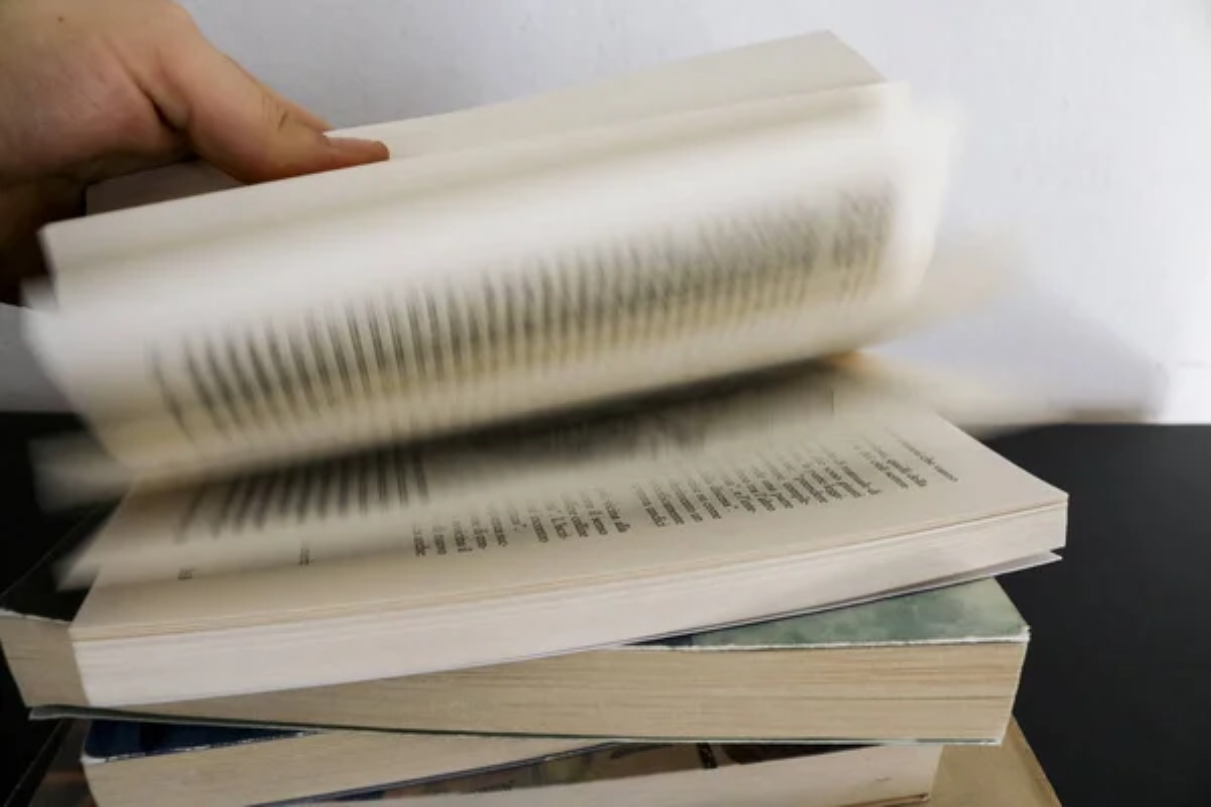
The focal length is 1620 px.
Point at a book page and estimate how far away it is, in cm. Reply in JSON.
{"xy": [606, 531], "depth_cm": 32.7}
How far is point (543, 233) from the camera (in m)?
0.304
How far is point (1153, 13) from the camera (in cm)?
48.0
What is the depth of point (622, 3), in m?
0.474
